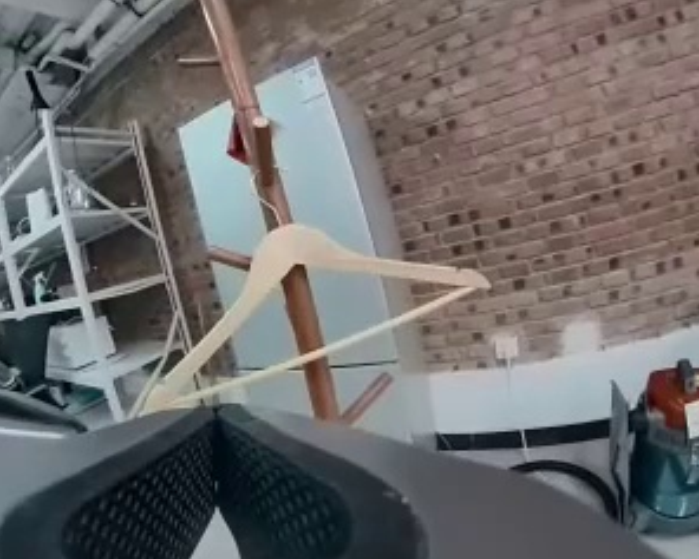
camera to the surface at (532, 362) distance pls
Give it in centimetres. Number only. 146.0
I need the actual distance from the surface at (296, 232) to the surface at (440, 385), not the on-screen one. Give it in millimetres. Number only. 1371
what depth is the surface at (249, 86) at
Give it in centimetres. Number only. 37.7
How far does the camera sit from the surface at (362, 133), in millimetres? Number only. 1189
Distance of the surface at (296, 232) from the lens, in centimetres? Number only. 39.7
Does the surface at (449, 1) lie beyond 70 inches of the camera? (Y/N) N
